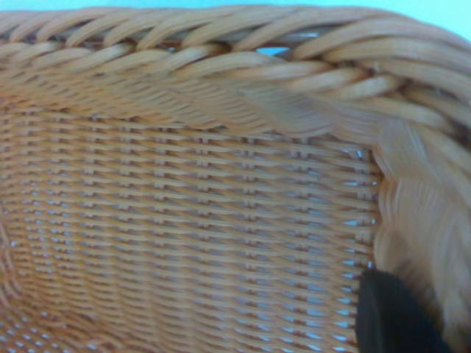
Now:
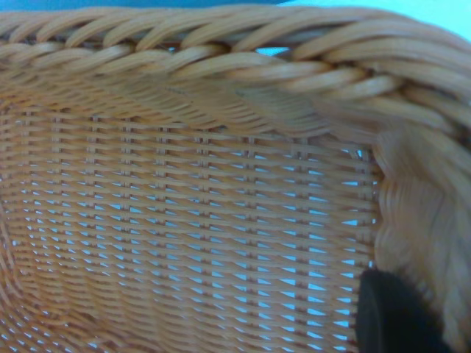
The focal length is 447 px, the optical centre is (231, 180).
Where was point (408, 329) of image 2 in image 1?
on the gripper
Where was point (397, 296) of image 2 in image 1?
on the gripper
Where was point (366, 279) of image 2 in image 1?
on the gripper
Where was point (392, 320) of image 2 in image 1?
on the gripper
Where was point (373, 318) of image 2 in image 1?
on the gripper
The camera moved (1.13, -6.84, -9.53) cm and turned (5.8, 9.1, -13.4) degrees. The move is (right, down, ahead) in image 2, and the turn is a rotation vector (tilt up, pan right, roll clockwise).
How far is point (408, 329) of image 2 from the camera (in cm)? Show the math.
In image 1: it moves with the camera, so can't triangulate
Estimated depth ≈ 9.2 cm
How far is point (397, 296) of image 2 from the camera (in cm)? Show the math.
In image 1: it moves with the camera, so can't triangulate
Estimated depth ≈ 10.5 cm
